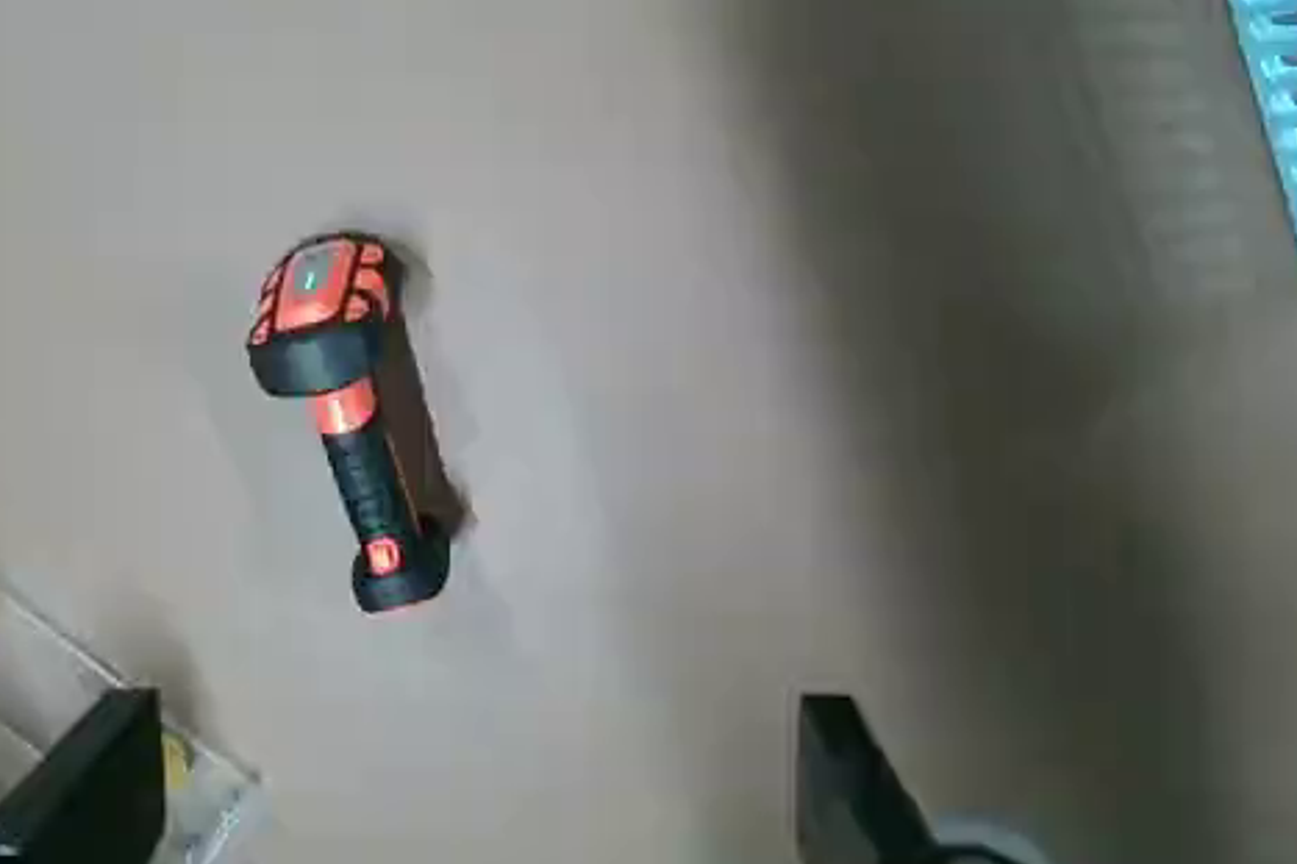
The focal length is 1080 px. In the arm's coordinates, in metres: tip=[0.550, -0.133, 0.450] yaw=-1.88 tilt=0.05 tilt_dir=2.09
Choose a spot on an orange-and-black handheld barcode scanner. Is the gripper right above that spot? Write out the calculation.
Orange-and-black handheld barcode scanner: at (326, 309)
Where the gripper would land: (571, 317)
Error right in the image ≈ -0.118 m
Error up in the image ≈ 0.014 m
Image right, in the arm's axes = (cos(yaw), sin(yaw)) = (cos(-1.88), sin(-1.88)) = (-0.304, -0.953)
Image up, in the arm's axes = (-sin(yaw), cos(yaw)) = (0.953, -0.304)
Move = error right * image right + error up * image up = -0.118 * (-0.304, -0.953) + 0.014 * (0.953, -0.304) = (0.049, 0.108) m
Goal = tip + move = (0.550, -0.133) + (0.049, 0.108) = (0.599, -0.025) m
Length of the move = sqrt(0.049^2 + 0.108^2) = 0.119 m
Lined up (within 0.02 m)? 0.119 >= 0.02, so no
